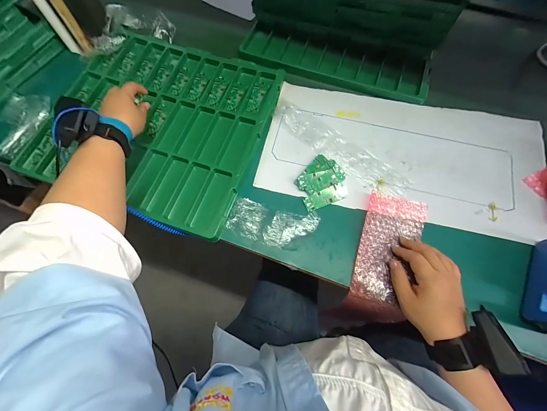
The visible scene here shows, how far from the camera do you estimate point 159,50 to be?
1.775ft

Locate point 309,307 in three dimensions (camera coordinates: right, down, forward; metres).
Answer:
(0.081, 0.230, 0.569)

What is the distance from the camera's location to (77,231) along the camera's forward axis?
237mm

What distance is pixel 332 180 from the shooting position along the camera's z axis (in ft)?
1.438

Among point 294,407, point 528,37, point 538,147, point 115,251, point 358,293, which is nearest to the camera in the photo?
point 294,407

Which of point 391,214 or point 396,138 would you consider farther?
point 396,138

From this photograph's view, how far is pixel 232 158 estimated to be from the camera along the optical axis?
1.468 ft

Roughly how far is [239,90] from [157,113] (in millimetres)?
168

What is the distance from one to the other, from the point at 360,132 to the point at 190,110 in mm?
331

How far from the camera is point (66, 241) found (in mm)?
227

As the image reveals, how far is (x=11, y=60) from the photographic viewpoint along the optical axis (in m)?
0.504

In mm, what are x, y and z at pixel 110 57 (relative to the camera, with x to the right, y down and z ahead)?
(-345, -314, 536)

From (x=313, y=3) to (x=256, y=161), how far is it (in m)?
0.333

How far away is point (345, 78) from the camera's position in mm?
516

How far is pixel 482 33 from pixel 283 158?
681 millimetres

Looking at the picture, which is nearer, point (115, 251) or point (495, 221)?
point (115, 251)

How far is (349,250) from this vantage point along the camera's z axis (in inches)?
15.87

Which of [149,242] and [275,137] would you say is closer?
[275,137]

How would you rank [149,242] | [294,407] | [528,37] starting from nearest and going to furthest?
1. [294,407]
2. [528,37]
3. [149,242]

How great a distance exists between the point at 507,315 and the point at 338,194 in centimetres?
30.1

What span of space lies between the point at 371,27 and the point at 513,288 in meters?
0.516

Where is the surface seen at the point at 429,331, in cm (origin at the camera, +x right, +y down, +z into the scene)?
(20.6, 16.6, 33.3)

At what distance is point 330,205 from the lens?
0.431 meters
